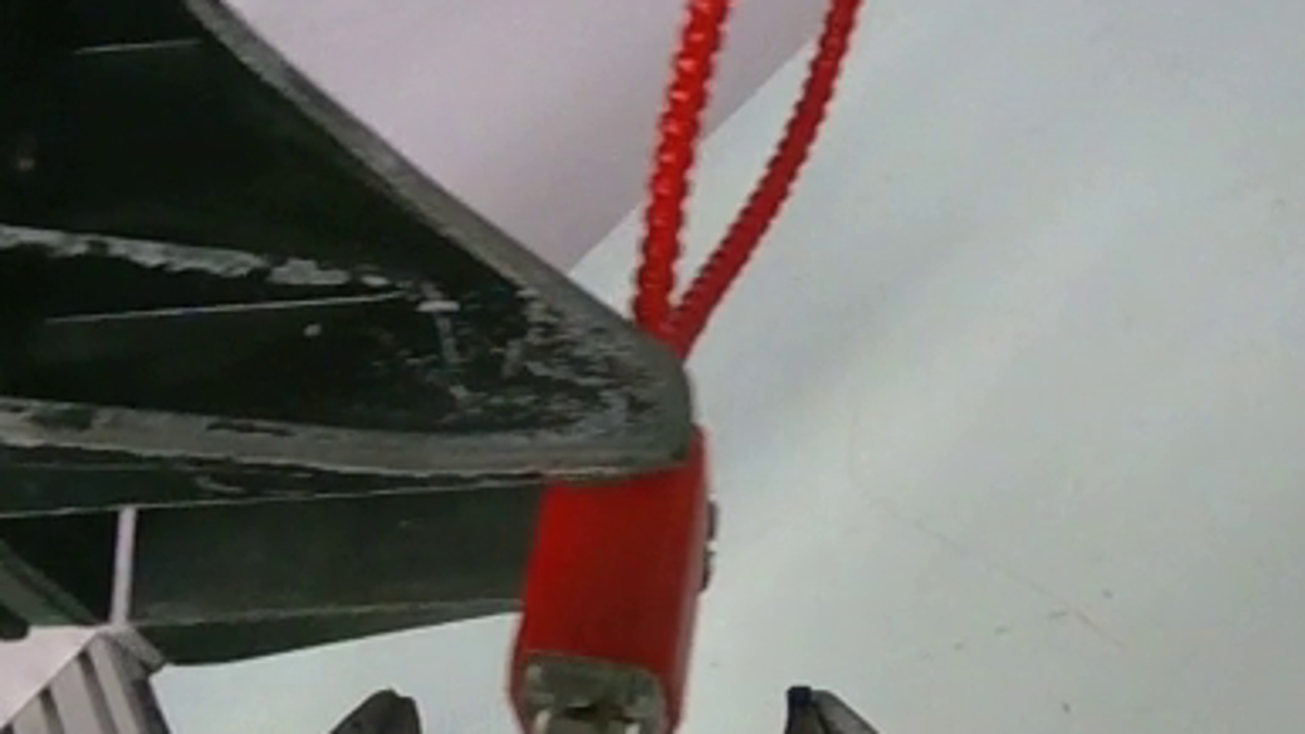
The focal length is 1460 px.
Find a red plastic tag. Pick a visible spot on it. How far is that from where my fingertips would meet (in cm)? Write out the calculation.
Where the fingertips would meet: at (601, 722), depth ≈ 14.9 cm
Red plastic tag: at (620, 563), depth ≈ 15.1 cm
Forward = object depth - fingertip depth = 15.1 - 14.9 = 0.2 cm
Right of the fingertips ≈ 0.2 cm
Down from the fingertips ≈ -1.6 cm
Total distance = √(forward² + right² + down²) = √(0.2² + 0.2² + (-1.6)²) = 1.6 cm
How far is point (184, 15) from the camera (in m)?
0.17
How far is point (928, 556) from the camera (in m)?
0.52
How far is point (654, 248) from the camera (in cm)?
17.0
